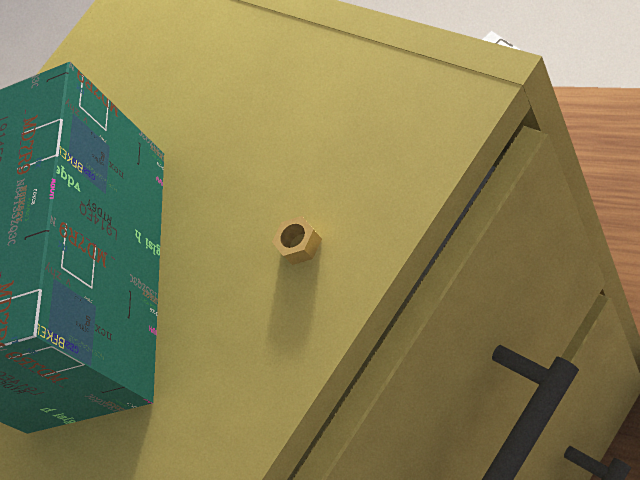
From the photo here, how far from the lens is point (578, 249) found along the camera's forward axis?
42.4 centimetres

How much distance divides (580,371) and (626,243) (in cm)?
20.8

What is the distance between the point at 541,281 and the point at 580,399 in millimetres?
134

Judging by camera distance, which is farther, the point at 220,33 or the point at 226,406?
the point at 220,33

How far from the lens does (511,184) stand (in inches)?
13.84

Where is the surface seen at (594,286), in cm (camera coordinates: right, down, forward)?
(14.2, 2.4, 45.8)

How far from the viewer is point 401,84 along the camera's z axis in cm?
37.8

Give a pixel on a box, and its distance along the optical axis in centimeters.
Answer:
[75, 253], 33.1 centimeters

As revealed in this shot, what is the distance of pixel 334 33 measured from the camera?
41.0 cm

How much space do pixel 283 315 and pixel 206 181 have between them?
0.279 feet

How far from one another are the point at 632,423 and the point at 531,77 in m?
0.34

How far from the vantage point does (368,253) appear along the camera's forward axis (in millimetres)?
344

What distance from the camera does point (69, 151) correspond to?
0.35 metres

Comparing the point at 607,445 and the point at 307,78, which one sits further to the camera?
the point at 607,445

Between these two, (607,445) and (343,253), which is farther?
(607,445)

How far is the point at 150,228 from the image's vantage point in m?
0.39

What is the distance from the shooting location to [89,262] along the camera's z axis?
33.8cm

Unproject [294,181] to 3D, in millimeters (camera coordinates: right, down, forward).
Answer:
(-11, -25, 378)
